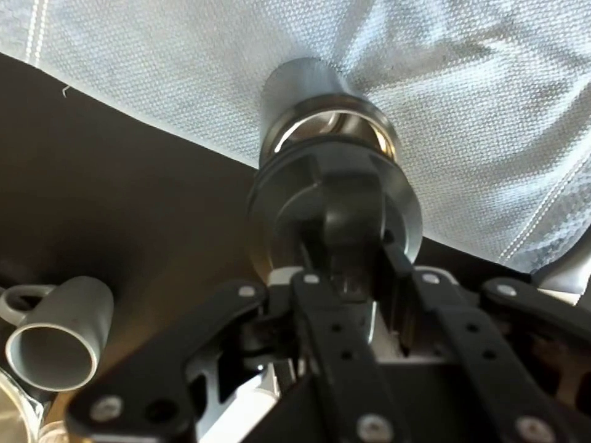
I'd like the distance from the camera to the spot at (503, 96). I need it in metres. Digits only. 0.460
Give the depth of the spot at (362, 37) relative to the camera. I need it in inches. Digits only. 16.7
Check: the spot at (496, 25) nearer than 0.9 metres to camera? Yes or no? yes
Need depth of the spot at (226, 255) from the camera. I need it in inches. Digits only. 20.3
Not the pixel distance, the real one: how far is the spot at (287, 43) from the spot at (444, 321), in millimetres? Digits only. 373
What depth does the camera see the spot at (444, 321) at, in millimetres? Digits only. 103
